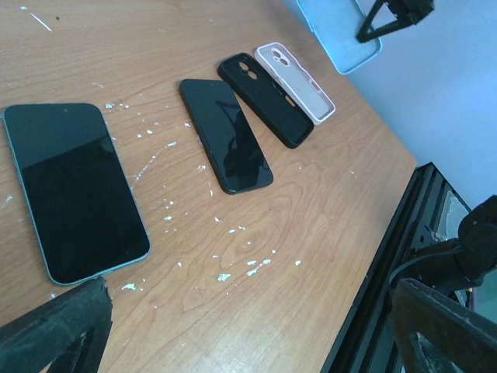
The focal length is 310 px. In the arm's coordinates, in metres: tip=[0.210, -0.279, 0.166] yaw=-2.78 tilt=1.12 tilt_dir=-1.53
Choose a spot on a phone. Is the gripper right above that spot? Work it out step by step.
Phone: at (85, 215)
Spot straight below the gripper: (126, 348)
Offset right in the picture ≈ -0.050 m
Offset up in the picture ≈ 0.084 m
Picture right, in the arm's axes = (cos(yaw), sin(yaw)) = (cos(-2.78), sin(-2.78)) = (-0.935, -0.354)
Picture up, in the arm's axes = (-sin(yaw), cos(yaw)) = (0.354, -0.935)
Move = offset right * picture right + offset up * picture up = -0.050 * (-0.935, -0.354) + 0.084 * (0.354, -0.935) = (0.076, -0.061) m
Target = tip + move = (0.210, -0.279) + (0.076, -0.061) = (0.286, -0.340) m
Length of the move = sqrt(0.076^2 + (-0.061)^2) = 0.097 m
Lined up (within 0.02 m)? 0.097 >= 0.02, so no
